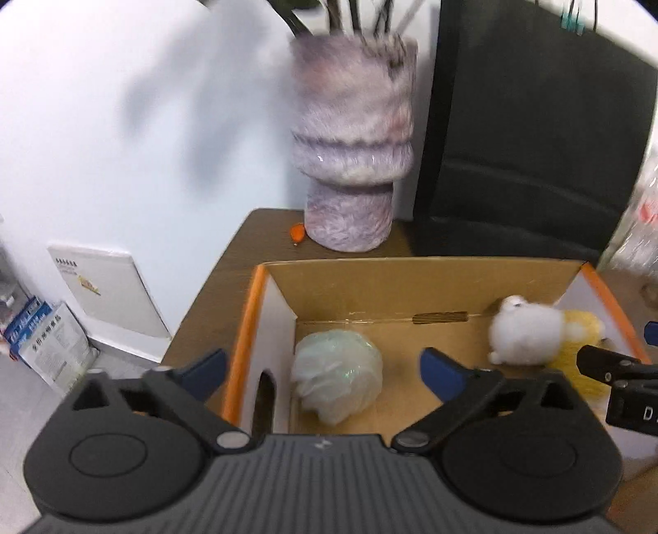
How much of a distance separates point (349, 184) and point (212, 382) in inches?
8.81

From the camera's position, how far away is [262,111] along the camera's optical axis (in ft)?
1.203

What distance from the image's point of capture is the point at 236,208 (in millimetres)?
476

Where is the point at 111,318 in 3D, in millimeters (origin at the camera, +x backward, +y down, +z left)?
(-820, 138, 695)

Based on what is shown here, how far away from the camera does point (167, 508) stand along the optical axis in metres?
0.036

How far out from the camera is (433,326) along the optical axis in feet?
0.888

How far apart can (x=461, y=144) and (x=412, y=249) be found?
0.144 meters

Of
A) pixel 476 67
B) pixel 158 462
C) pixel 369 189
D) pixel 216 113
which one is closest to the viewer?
pixel 158 462

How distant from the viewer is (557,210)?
26.5cm

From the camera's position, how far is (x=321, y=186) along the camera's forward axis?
0.316 m

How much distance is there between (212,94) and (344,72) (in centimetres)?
23.9

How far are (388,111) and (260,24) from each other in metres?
0.223

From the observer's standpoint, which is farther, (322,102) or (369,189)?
(369,189)

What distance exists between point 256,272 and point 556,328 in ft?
0.831

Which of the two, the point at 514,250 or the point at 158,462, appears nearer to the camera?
the point at 158,462

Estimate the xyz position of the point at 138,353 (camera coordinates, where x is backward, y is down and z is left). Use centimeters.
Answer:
(-95.6, 28.5, 68.4)

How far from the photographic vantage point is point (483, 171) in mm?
263

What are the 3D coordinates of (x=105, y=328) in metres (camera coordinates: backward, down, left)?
(-0.902, 0.194, 0.801)

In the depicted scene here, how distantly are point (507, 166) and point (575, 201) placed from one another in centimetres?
10.1

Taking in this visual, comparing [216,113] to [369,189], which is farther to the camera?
[216,113]

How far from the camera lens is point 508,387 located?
80 millimetres

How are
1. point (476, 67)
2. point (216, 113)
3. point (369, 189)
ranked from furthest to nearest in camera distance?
point (216, 113), point (369, 189), point (476, 67)

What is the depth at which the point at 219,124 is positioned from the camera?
386 mm
